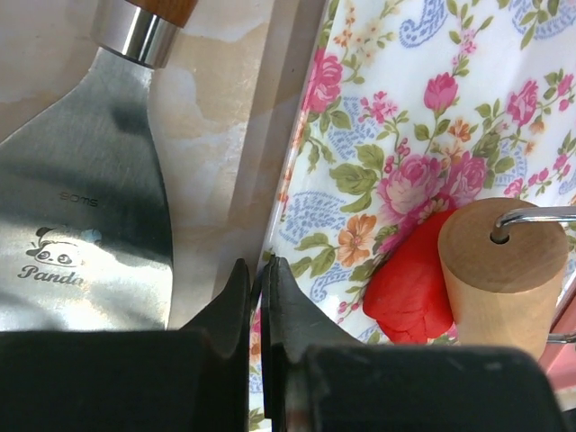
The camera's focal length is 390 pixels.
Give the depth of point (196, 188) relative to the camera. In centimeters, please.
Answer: Estimated at 12.6 cm.
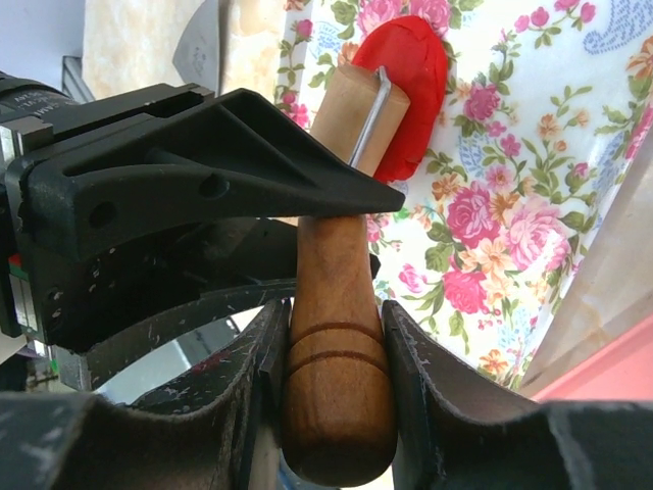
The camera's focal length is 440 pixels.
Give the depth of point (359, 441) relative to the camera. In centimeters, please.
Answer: Estimated at 9.5 cm.
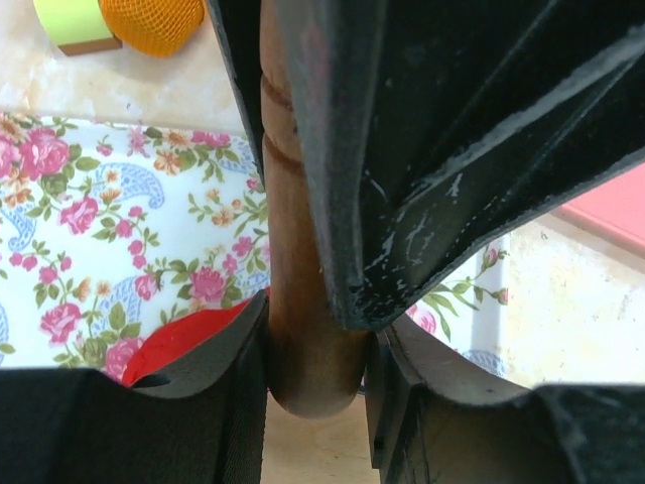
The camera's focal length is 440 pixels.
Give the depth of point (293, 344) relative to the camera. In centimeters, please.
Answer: Estimated at 10.9 cm.
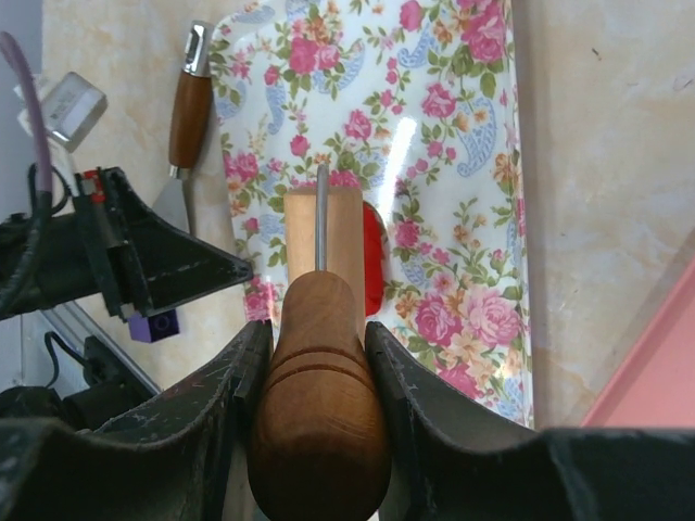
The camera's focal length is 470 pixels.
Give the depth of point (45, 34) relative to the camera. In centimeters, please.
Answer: Estimated at 51.5 cm.
